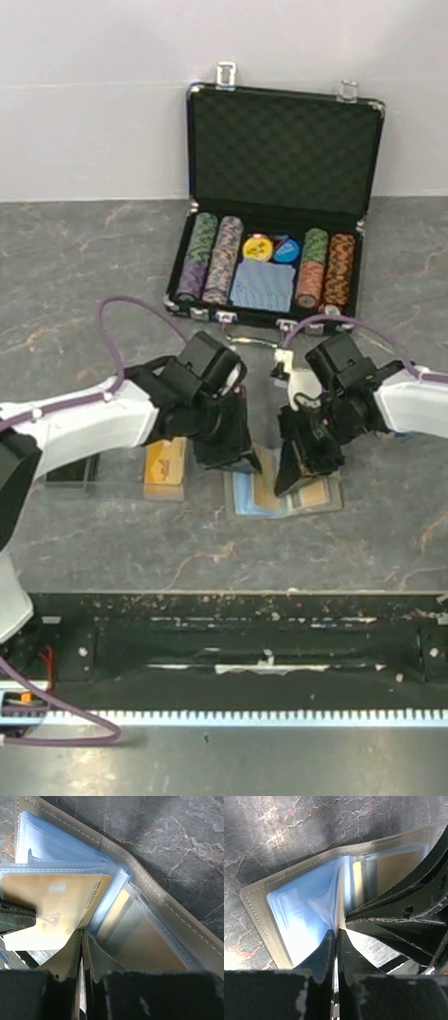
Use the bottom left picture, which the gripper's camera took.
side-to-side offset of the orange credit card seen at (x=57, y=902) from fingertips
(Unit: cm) 1.4 to the left
